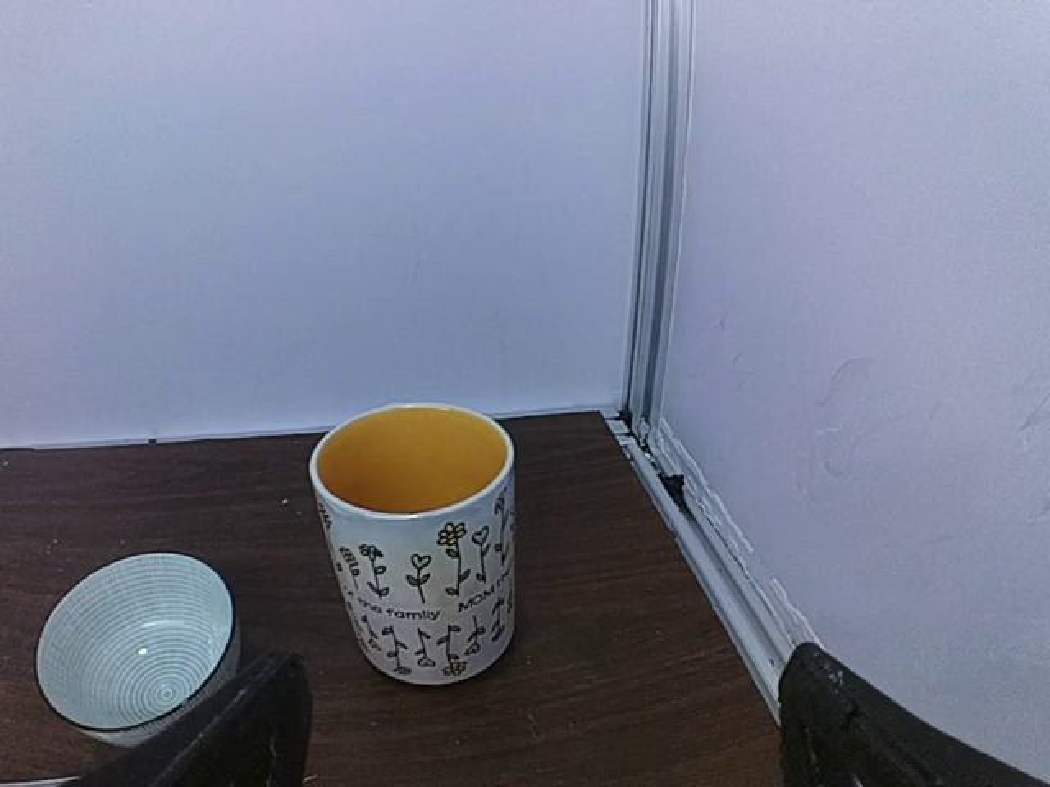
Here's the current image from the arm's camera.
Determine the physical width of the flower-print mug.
about 7.9 cm

